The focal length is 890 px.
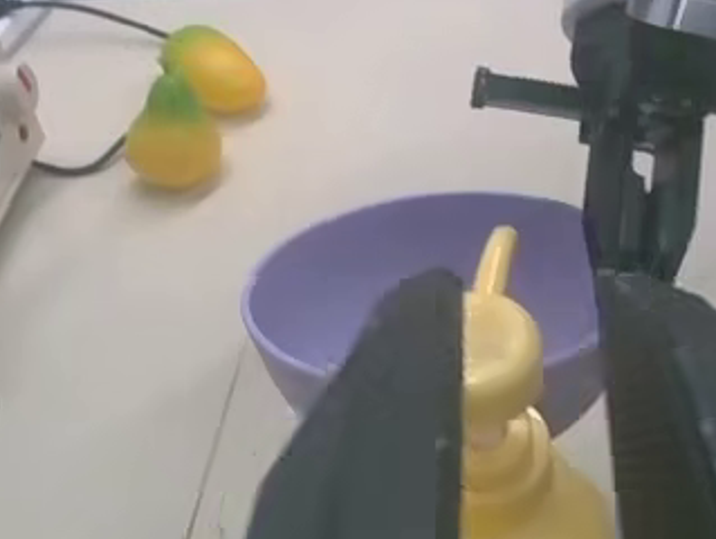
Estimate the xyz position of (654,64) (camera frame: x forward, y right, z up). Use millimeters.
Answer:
(278, 96, 67)

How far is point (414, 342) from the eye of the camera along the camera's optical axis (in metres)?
0.078

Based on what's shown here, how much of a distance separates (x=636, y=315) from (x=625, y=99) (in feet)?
0.721

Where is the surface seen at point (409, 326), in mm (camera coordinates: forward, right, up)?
(80, 5, -5)

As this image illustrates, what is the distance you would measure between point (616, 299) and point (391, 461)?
0.108 feet

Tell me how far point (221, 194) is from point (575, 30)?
1.091 feet

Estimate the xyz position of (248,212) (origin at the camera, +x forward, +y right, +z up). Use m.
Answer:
(0.572, -0.068, 0.037)

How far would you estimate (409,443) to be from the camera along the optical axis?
68mm

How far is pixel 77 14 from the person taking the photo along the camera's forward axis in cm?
83.0

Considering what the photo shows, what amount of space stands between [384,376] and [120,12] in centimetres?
80.9

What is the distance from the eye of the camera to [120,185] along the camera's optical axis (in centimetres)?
61.4

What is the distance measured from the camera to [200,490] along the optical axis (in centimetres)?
41.5

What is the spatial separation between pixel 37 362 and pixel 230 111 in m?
0.236

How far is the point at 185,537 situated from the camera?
397 mm

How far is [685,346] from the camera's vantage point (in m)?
0.073

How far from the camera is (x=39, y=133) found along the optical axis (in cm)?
62.5

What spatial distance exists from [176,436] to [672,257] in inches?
10.16

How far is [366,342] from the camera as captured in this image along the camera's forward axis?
0.258 ft
